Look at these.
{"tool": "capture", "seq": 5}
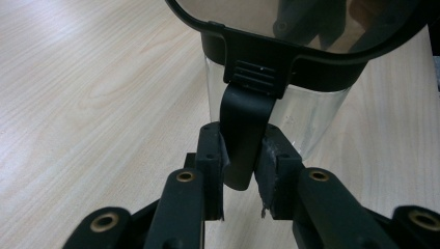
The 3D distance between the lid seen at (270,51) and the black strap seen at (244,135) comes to 1 inch.
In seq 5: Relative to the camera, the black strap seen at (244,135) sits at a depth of 3 inches.
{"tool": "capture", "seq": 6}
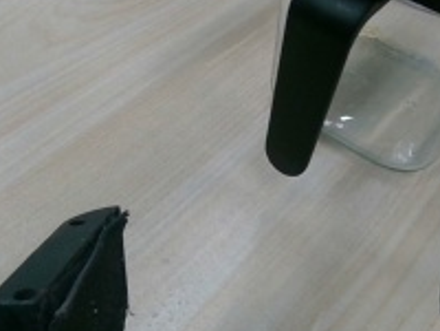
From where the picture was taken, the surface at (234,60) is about 8 inches away.
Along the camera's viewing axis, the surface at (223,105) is 8 inches out.
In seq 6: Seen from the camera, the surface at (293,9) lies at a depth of 5 inches.
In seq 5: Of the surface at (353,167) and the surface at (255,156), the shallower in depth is the surface at (255,156).
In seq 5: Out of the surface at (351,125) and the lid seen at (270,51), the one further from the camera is the surface at (351,125).
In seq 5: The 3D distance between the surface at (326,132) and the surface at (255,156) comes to 4 inches.
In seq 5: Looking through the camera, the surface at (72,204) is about 5 inches away.
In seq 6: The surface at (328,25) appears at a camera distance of 5 inches.
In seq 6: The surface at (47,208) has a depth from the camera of 6 inches.
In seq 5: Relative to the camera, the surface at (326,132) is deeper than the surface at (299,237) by 4 inches.
